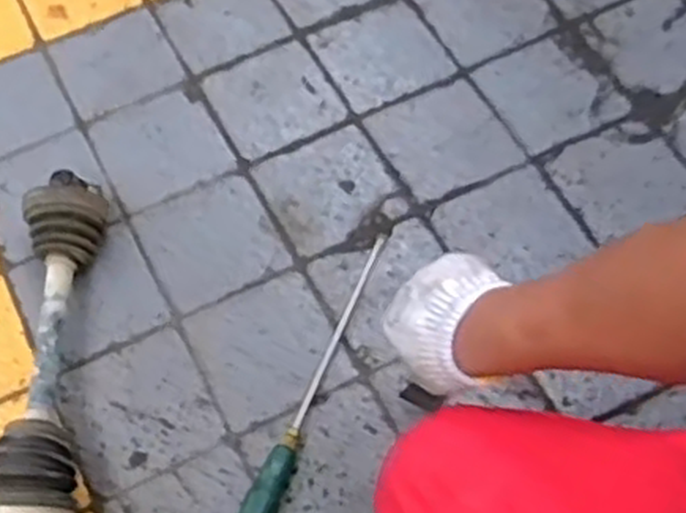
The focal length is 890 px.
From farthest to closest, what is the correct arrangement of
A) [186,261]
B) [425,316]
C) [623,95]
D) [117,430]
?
[623,95] → [186,261] → [117,430] → [425,316]

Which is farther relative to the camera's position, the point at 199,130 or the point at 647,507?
the point at 199,130

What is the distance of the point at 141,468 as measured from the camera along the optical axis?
898 mm

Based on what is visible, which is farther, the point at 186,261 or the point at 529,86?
the point at 529,86

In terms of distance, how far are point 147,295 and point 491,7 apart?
0.594 meters

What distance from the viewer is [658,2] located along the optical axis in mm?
1200

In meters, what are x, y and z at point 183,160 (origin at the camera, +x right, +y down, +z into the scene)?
(-0.195, -0.117, 1.086)

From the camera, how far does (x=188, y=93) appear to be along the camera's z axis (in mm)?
1133

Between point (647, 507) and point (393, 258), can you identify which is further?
point (393, 258)

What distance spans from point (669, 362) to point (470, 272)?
0.198 meters

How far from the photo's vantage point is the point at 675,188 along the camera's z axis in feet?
3.496

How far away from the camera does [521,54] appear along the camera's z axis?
1.172 metres

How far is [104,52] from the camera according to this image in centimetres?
117.4

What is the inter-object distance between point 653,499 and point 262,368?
48.2 cm

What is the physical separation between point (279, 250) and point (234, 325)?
0.109 metres

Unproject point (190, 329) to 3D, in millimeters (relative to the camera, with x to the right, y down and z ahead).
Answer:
(-169, 80, 974)

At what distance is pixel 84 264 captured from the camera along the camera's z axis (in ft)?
3.215

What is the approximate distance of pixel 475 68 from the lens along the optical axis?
1160 millimetres

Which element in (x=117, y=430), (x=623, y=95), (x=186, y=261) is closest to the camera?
(x=117, y=430)

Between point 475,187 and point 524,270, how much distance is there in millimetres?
119

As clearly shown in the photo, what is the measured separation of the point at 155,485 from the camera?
890 mm

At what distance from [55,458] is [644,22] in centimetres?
88.8

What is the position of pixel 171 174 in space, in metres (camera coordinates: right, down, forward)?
(-0.208, -0.099, 1.076)
